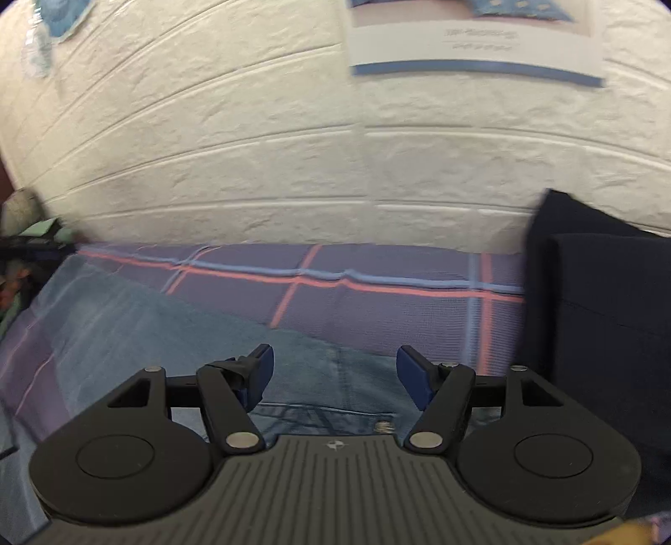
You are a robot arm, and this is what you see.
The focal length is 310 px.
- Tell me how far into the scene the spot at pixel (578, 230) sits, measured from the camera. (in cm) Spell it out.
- Eighteen centimetres
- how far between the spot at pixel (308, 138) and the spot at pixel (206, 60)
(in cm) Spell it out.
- Fourteen centimetres
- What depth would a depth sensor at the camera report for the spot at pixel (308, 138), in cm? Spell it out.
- Twenty-seven centimetres
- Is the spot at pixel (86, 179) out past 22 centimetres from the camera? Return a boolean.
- True
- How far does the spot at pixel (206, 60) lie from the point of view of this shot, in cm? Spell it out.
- Twenty-four centimetres
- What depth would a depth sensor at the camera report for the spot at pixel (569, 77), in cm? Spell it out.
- Fifteen centimetres
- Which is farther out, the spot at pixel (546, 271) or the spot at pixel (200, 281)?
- The spot at pixel (200, 281)
